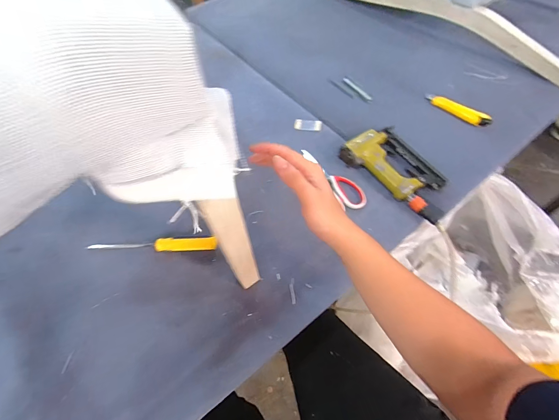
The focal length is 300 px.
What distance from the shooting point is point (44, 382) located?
463 mm

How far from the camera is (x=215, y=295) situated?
0.521 meters

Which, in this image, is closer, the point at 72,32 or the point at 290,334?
the point at 72,32

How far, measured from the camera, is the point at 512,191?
76.0 cm

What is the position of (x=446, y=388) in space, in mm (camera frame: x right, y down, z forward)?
(184, 197, 326)

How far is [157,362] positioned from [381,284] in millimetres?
369

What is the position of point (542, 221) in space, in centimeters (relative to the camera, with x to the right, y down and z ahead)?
(70.9, 3.0, 79.6)

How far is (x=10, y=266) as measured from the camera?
564 mm

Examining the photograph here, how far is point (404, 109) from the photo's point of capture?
29.69 inches

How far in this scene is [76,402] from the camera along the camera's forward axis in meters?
0.447

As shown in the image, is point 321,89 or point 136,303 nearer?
point 136,303

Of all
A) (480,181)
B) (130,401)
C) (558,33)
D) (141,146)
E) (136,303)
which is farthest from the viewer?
(558,33)

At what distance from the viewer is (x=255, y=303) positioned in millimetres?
511

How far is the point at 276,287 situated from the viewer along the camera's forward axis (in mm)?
523

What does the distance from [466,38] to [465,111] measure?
25.6 centimetres

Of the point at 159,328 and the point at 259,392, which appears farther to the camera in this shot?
the point at 259,392

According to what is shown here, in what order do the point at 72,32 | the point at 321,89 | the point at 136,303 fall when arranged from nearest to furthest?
the point at 72,32 < the point at 136,303 < the point at 321,89

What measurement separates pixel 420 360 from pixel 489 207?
2.170 ft

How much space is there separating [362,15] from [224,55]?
0.481 metres

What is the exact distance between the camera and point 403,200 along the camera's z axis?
0.602m

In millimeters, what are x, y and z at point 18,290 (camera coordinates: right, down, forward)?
(-487, 150, 551)

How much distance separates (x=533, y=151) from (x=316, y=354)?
1.585 m

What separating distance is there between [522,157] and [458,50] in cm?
103.2
